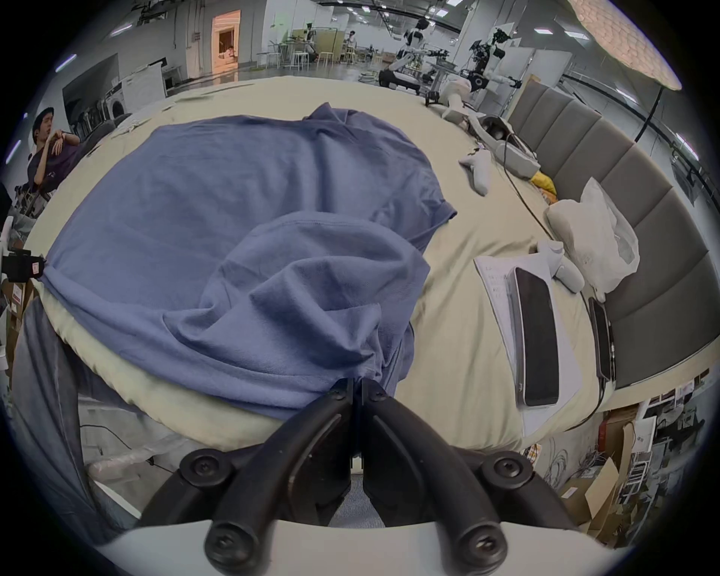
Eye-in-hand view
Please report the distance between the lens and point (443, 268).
It's about 8.1 in away.
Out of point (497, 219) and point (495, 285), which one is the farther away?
Probably point (497, 219).
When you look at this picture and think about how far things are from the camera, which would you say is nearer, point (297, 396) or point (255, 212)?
Point (297, 396).
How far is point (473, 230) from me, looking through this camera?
It's 9.7 in away.
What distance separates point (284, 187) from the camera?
Close to 8.6 in.
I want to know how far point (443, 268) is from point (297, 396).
Best guess: 6.9 in.
